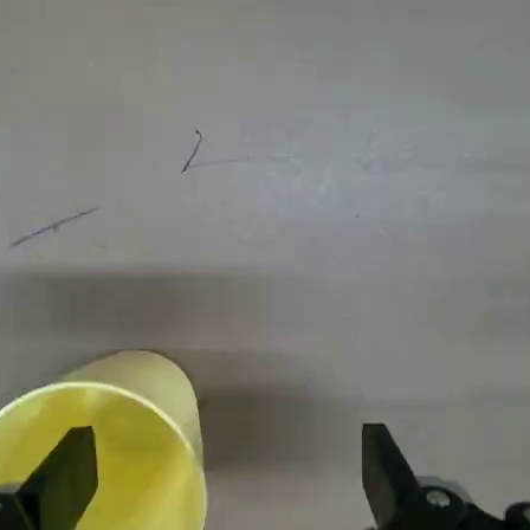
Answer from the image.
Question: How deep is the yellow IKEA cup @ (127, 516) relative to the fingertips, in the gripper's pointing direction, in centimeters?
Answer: 1.6

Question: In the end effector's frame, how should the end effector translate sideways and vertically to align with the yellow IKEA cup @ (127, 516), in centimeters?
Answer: 4.2 to the left; 4.4 down

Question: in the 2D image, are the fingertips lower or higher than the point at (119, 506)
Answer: higher

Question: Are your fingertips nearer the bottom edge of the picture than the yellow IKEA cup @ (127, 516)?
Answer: no

